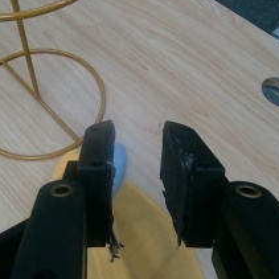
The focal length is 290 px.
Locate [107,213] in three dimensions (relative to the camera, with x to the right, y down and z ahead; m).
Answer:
(-0.009, 0.020, 0.079)

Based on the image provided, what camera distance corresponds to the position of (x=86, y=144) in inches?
3.44

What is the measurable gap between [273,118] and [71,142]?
0.245 meters

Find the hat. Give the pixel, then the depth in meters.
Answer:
[147, 238], 0.264 meters

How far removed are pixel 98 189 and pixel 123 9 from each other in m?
0.411

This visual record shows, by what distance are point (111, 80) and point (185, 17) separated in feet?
0.552

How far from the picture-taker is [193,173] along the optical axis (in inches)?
3.08

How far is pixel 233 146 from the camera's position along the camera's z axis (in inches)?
13.47

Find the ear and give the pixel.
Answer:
(121, 164)

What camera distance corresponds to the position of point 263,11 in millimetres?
1463

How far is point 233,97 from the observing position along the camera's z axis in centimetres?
37.6

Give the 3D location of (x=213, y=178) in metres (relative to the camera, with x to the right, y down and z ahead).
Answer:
(0.019, 0.010, 0.078)

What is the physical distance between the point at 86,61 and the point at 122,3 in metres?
0.132

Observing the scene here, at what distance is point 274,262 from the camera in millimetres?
53

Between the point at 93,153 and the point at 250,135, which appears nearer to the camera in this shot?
the point at 93,153

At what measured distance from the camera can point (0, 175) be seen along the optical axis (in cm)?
28.3

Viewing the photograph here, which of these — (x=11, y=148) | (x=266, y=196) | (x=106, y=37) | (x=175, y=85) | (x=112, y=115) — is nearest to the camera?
(x=266, y=196)

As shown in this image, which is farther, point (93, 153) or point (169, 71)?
point (169, 71)

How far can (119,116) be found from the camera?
0.337 metres
